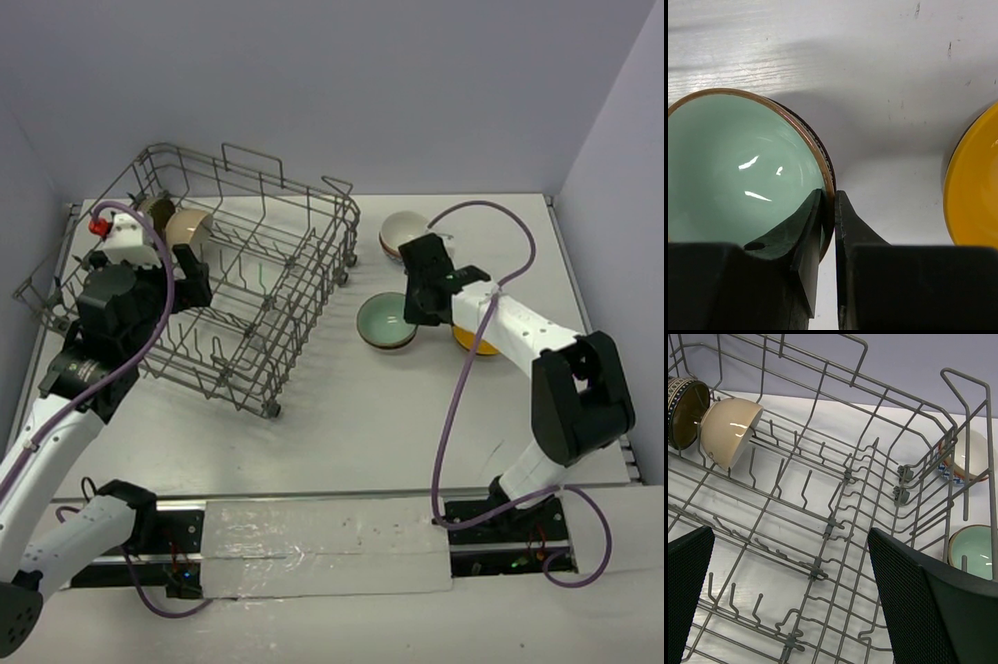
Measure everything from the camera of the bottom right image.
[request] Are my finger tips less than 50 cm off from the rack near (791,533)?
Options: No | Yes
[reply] Yes
